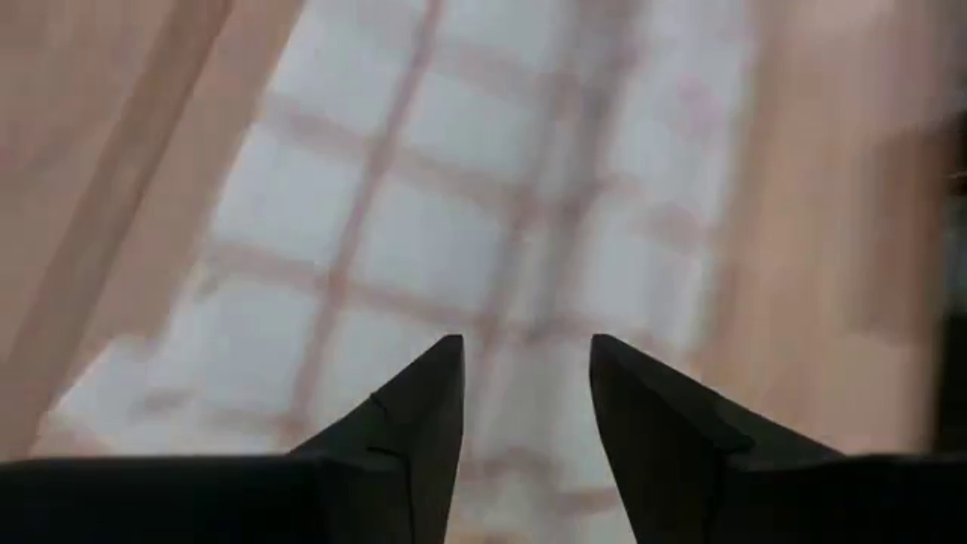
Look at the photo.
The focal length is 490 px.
The cloth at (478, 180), left of the hand or right of it?
=> Left.
The cloth — how far ahead of the fingertips along the approach axis in cm? No need to be exact.
=> Around 14 cm.
